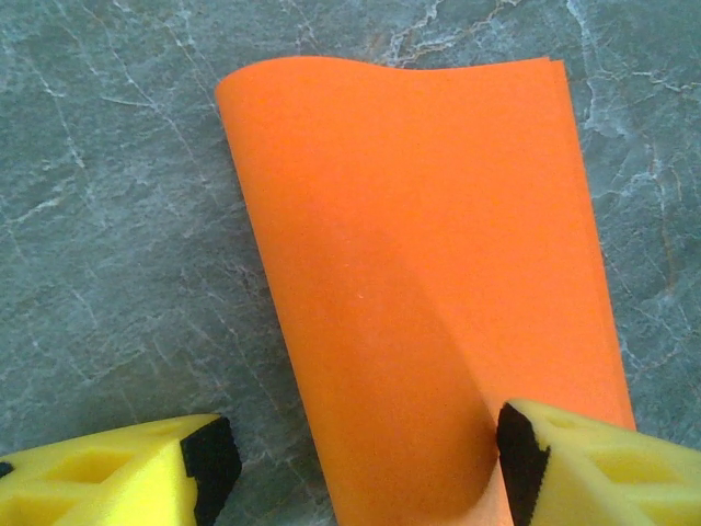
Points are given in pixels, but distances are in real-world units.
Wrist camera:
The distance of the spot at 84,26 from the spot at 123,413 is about 7.8 centimeters.
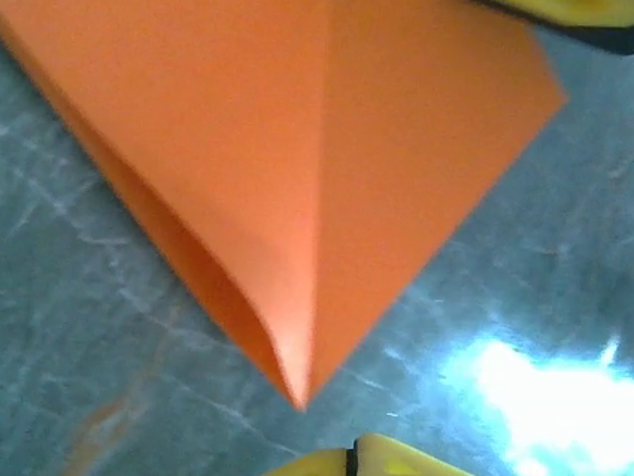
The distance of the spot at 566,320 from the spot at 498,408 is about 3.8 centimeters.
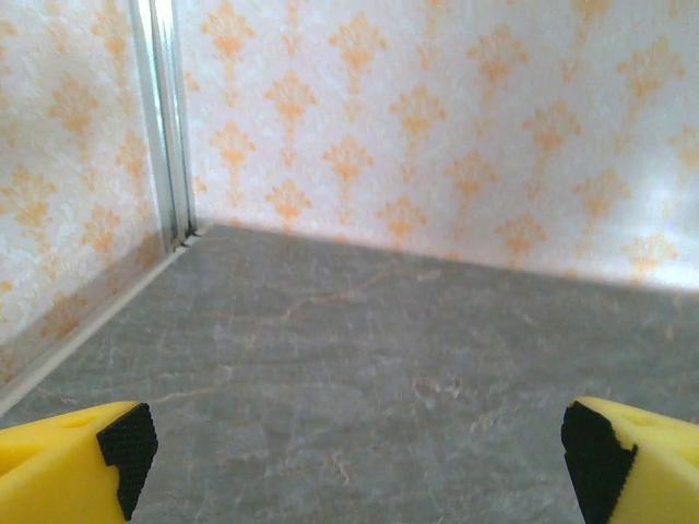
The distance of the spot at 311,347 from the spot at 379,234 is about 21.8 centimeters.
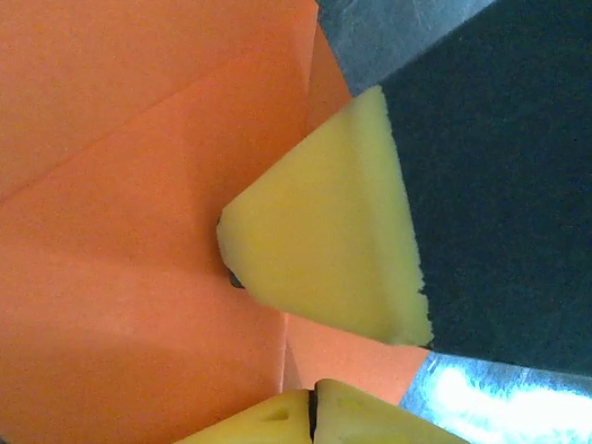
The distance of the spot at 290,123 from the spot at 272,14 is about 2.3 centimeters.
